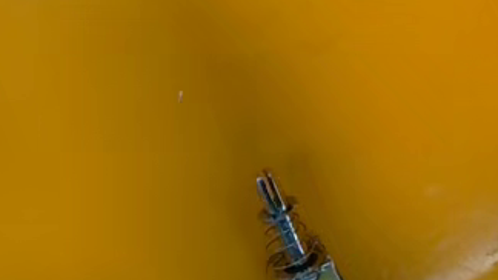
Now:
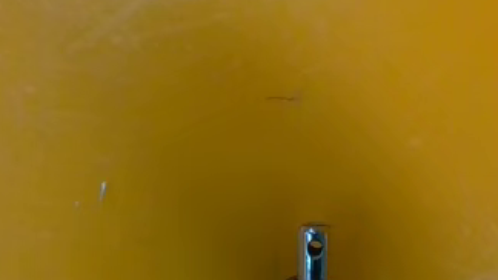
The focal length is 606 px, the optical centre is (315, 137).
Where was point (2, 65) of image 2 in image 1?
out of view
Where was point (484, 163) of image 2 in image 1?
[445, 109]
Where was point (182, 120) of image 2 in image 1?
[233, 52]
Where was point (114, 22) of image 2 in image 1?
out of view
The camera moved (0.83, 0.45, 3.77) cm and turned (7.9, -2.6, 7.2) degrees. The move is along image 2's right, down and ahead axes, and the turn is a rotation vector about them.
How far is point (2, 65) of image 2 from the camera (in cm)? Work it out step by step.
Same point in image 1: out of view, so can't triangulate
Depth ≈ 9.1 cm
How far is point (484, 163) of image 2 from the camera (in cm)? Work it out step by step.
Same point in image 1: (445, 109)
Lens distortion: small
Without the rotation = (445, 109) rotated by (-7.9, 2.6, -7.2) degrees = (475, 175)
Parallax in y = 175 - 163 = 12 px
Pixels from centre = 175 - 137 = 38 px
Depth = (focal length · move down - pixels from centre · move ahead) / parallax = (606 · 0.45 - 38 · 3.77) / 12 = (272.7 - 143.26) / 12 = 129.44 / 12 = 10.8 cm
